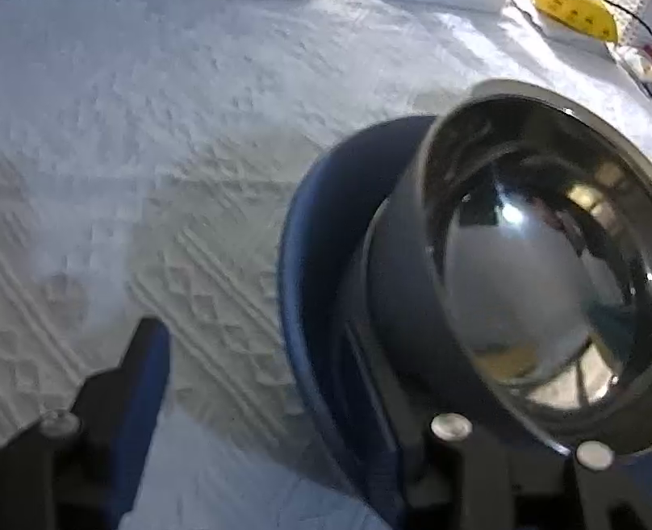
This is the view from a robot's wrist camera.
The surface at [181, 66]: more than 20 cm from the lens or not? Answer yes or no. Yes
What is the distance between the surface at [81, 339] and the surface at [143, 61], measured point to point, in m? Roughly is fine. 0.18 m
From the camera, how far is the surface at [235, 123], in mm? 260 mm
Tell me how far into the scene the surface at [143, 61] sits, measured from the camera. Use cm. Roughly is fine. 27 cm
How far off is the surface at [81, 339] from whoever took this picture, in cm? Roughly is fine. 17 cm
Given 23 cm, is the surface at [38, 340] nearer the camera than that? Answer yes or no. Yes
